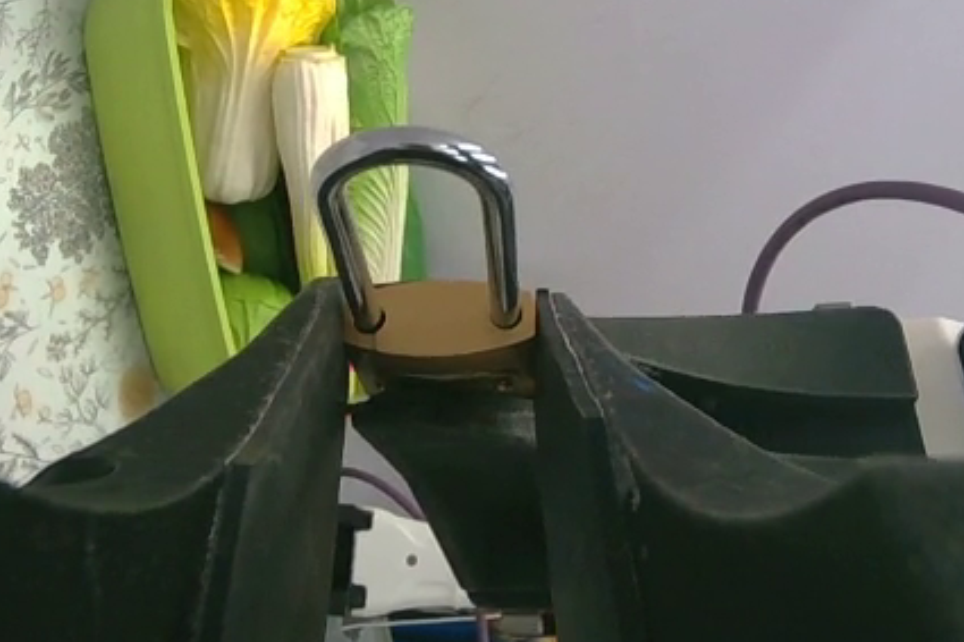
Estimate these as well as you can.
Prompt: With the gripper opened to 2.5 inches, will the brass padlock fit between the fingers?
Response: yes

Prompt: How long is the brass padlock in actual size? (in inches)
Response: approximately 1.6 inches

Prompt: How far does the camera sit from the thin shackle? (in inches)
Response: approximately 5.2 inches

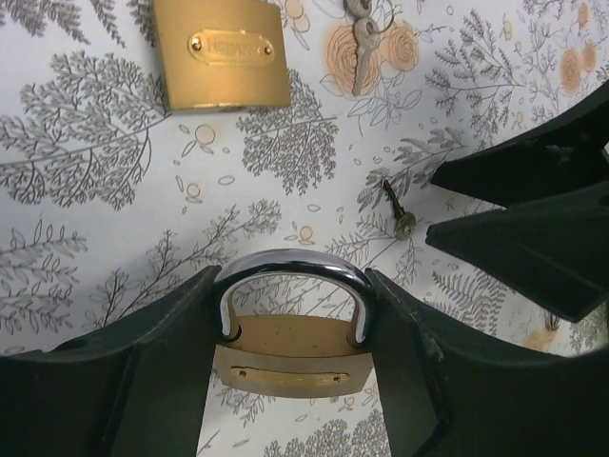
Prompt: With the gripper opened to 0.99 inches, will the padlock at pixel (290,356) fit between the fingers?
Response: no

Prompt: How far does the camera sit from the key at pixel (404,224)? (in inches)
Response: approximately 9.4 inches

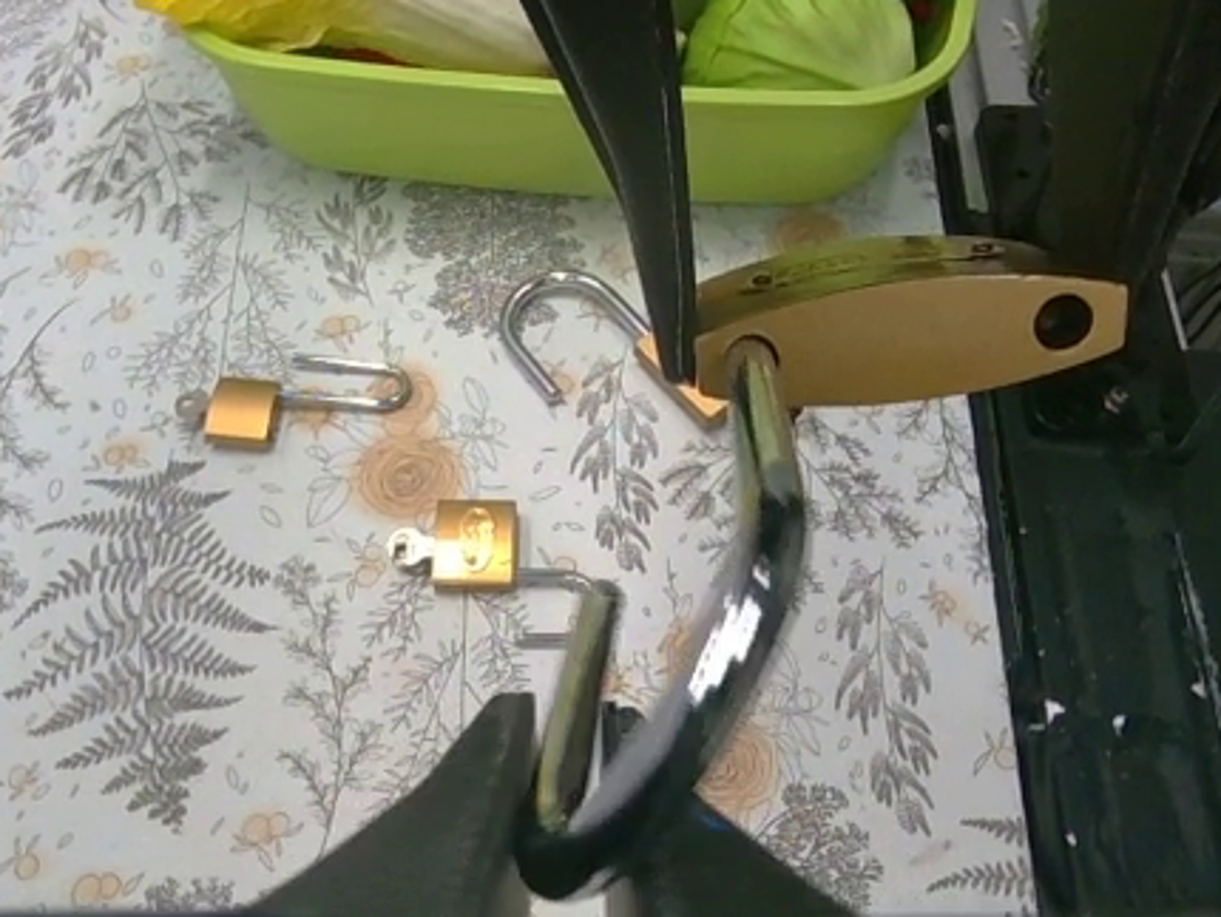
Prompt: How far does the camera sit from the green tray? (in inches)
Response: approximately 19.0 inches

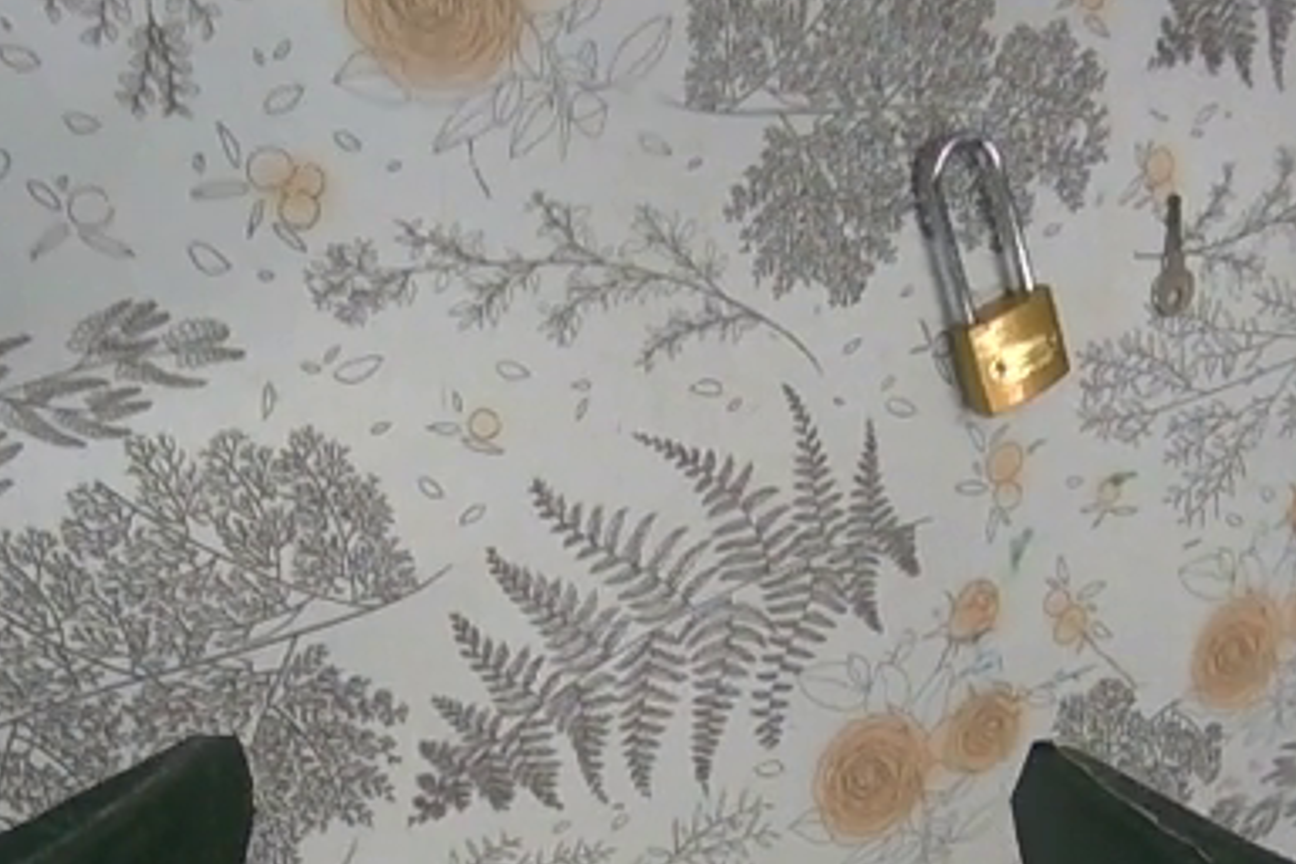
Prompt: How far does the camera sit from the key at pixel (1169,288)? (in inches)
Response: approximately 15.2 inches

